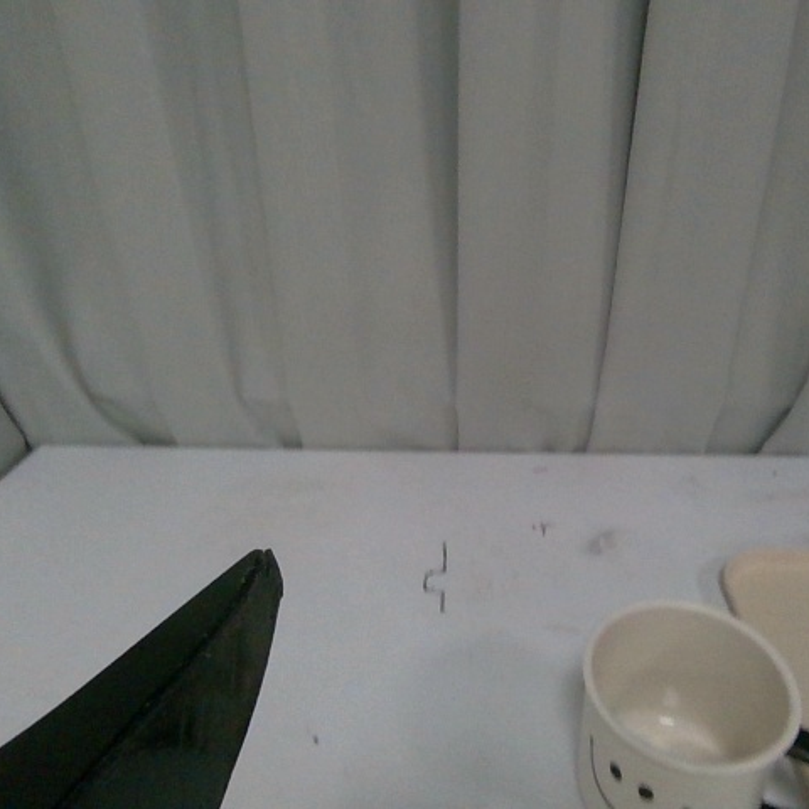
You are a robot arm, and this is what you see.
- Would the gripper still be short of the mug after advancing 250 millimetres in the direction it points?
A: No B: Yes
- A
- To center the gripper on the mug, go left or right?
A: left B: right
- B
